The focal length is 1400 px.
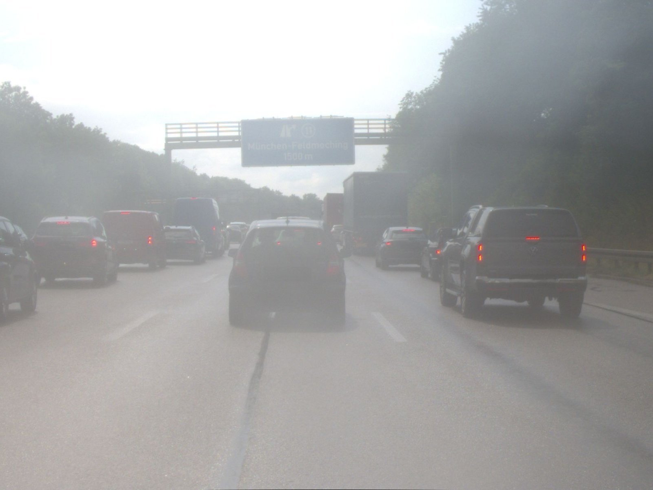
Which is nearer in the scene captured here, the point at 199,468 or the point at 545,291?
the point at 199,468

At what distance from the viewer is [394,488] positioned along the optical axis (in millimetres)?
8092

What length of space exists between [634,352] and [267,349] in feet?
14.4

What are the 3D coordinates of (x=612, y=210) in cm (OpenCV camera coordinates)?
(1160, -137, 5684)

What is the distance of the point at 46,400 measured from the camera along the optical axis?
38.7 ft

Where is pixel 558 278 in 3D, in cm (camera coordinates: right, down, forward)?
(354, 50, 2138)

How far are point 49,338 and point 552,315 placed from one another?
25.4 feet

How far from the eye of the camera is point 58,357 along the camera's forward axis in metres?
15.7

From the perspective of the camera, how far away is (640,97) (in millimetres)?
54355

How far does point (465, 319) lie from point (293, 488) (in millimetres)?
14344

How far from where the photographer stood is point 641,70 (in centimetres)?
5565

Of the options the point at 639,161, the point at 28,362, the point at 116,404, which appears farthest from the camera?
the point at 639,161

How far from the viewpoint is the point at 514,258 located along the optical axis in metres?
21.4

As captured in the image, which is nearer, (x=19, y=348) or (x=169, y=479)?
(x=169, y=479)

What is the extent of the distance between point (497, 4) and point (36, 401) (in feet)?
231

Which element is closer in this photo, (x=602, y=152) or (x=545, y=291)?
(x=545, y=291)

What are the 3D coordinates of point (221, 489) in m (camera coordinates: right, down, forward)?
(-0.61, 1.41, 8.10)

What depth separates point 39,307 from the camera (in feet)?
76.9

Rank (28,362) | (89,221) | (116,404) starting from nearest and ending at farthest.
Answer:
(116,404), (28,362), (89,221)

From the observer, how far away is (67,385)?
13.1 m

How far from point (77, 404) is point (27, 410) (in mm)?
787

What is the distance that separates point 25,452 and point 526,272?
43.1 ft

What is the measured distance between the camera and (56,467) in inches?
342
